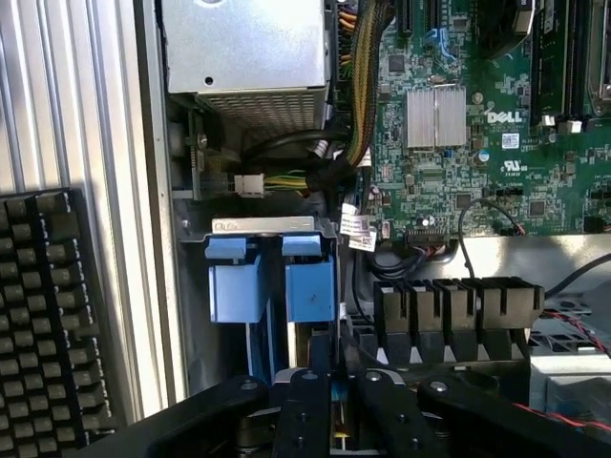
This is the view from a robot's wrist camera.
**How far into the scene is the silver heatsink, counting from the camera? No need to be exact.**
281 mm

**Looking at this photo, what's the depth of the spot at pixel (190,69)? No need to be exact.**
148 mm

